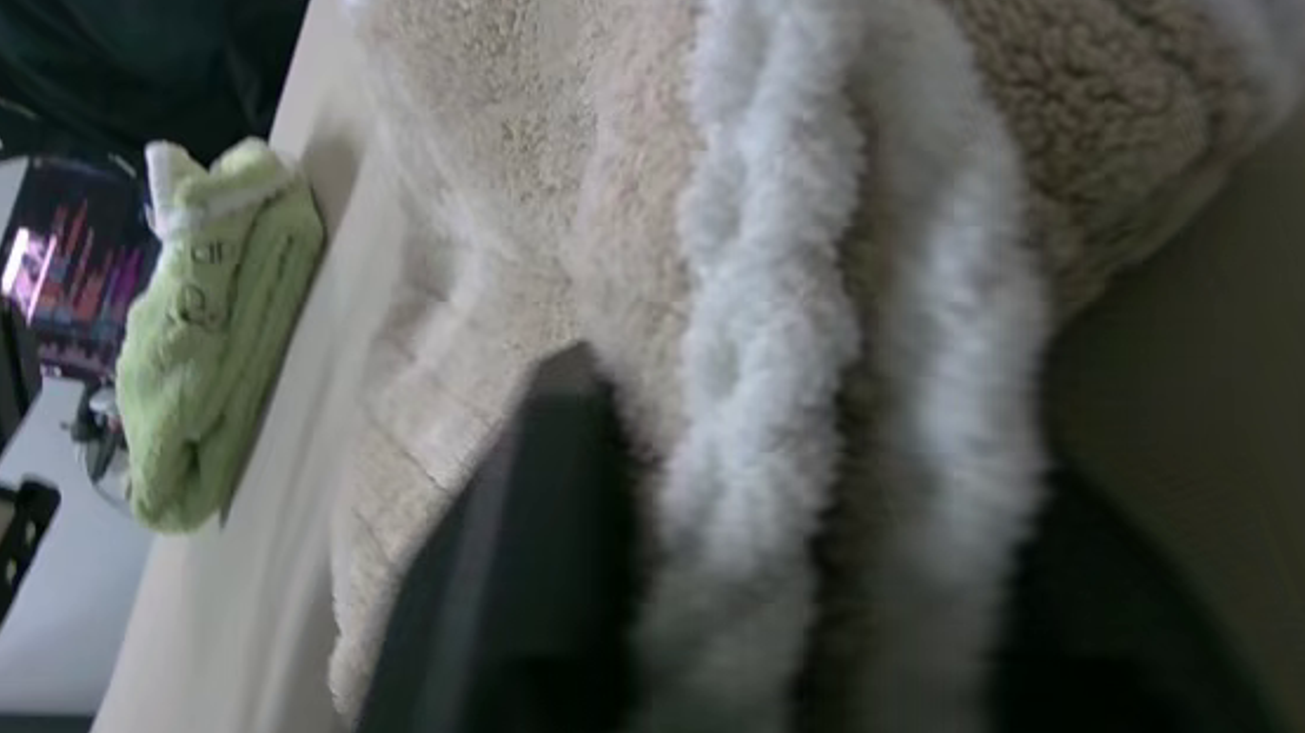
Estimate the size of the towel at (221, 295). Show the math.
Real size ≈ 16.5 cm
Opposite edges: (190, 530), (242, 145)
Size in the image = √((242 − 190)² + (530 − 145)²) = 388 px
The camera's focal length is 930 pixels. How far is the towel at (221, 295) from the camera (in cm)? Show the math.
Distance from the camera = focal length × real size ÷ size in the image = 930 × 16.5 ÷ 388 = 39.5 cm
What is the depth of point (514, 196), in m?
0.118
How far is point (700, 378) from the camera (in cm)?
6.2
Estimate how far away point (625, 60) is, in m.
0.078
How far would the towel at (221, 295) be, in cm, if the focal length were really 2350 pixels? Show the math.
Distance from the camera = focal length × real size ÷ size in the image = 2350 × 16.5 ÷ 388 = 99.9 cm
